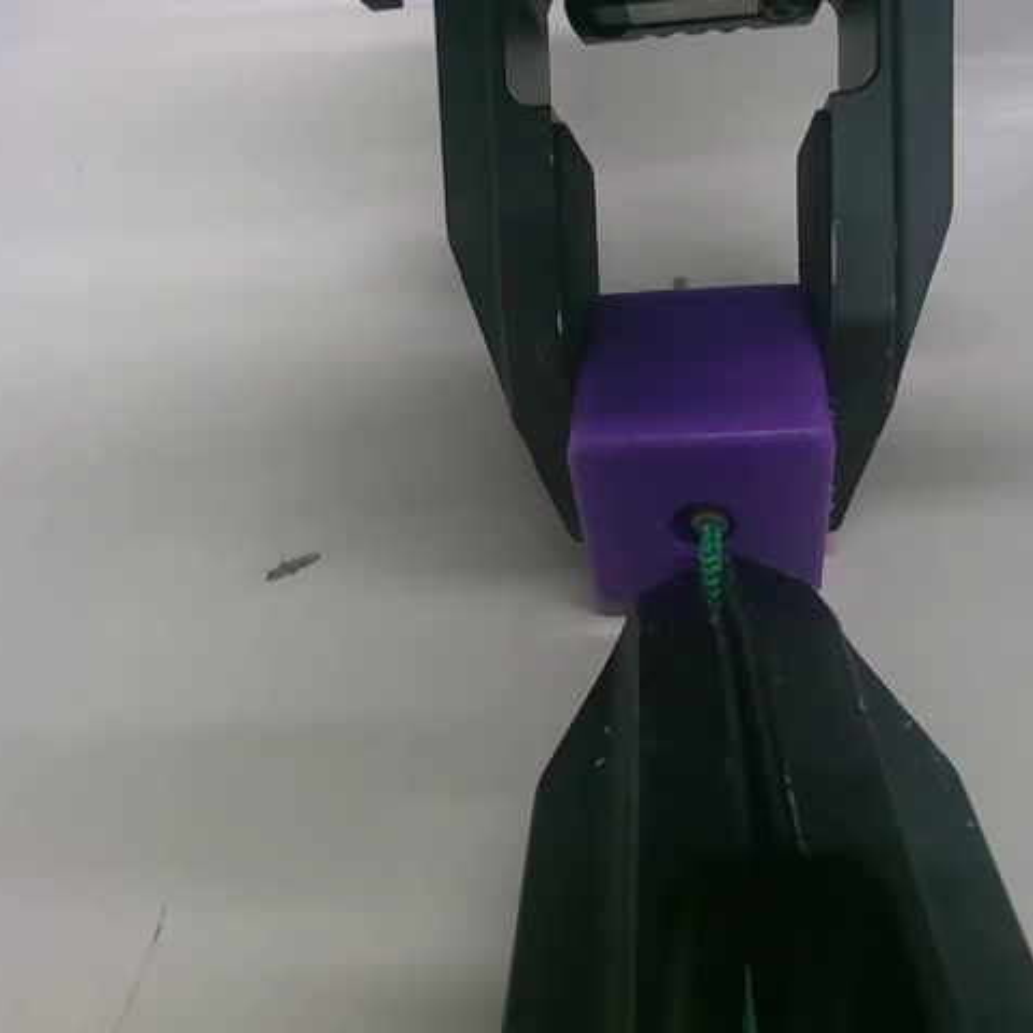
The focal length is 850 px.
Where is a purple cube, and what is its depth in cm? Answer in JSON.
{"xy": [706, 444], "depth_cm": 9.1}
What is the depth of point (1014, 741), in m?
0.097
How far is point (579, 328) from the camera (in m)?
0.103
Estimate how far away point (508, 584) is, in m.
0.115
